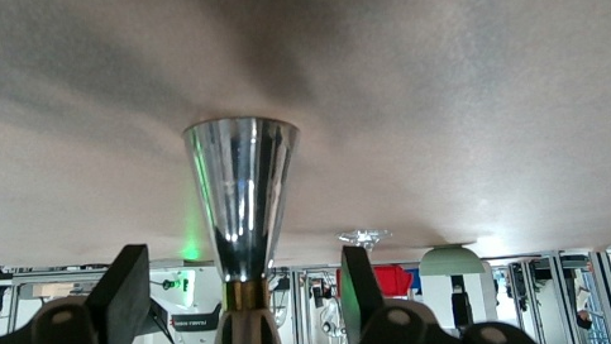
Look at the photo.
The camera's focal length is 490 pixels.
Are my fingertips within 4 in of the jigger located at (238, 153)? Yes.
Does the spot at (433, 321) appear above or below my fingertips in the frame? Below.
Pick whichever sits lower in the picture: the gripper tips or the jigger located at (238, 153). The gripper tips.
